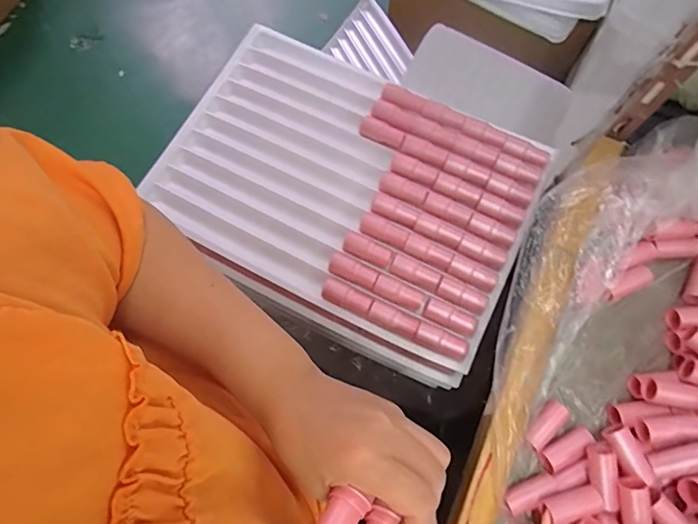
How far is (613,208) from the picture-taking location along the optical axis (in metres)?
0.42

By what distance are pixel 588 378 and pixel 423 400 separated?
0.28 metres

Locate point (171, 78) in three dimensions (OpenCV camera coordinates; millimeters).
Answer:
(-499, -517, 1317)

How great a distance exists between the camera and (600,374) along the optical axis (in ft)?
1.43

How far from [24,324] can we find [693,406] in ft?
1.57

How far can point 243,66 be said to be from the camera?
63.8cm

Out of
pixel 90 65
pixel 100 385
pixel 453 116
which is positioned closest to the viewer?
pixel 100 385

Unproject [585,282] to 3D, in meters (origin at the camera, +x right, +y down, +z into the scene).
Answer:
(0.215, 0.019, 0.424)

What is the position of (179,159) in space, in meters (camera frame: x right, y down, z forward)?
(-0.216, -0.130, 0.596)

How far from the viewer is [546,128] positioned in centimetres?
99.3

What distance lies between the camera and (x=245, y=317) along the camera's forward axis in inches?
12.89

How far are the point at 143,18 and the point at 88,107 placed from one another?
32.8 cm

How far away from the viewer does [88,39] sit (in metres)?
1.39

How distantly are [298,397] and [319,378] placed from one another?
1.8cm

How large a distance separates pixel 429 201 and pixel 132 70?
1155 mm

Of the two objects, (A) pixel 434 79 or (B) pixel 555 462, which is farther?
(A) pixel 434 79

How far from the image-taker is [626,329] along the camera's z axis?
45.2cm

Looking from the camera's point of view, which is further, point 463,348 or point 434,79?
point 434,79

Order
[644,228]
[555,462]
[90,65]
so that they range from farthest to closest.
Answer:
[90,65], [644,228], [555,462]

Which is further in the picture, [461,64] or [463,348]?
[461,64]

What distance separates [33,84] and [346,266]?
52.81 inches

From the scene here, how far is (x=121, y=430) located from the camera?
17.0cm

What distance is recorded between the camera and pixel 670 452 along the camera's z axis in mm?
387
